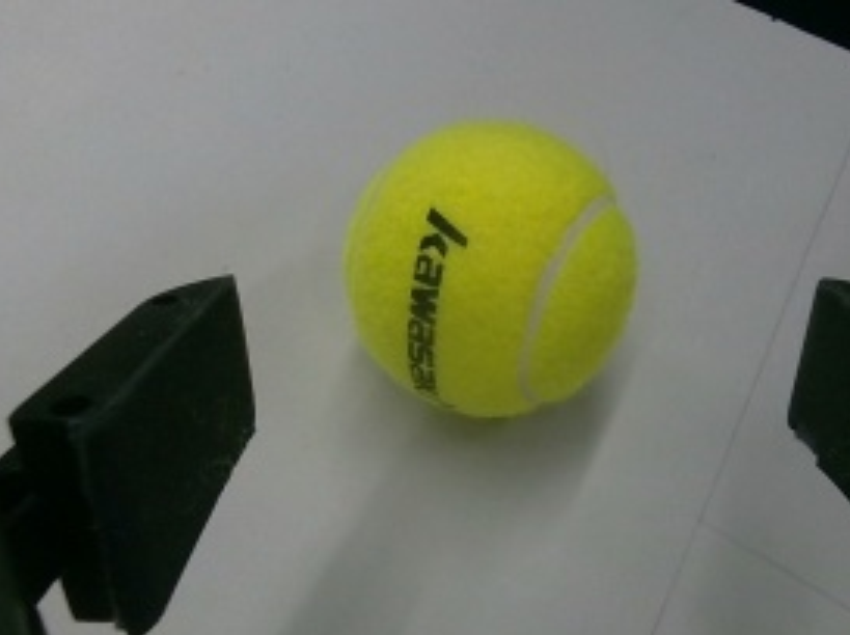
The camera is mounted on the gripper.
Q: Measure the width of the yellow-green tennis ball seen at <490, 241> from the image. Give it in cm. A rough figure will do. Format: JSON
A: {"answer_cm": 6}
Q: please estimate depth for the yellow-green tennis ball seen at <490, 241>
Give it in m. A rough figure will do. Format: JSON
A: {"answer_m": 0.13}
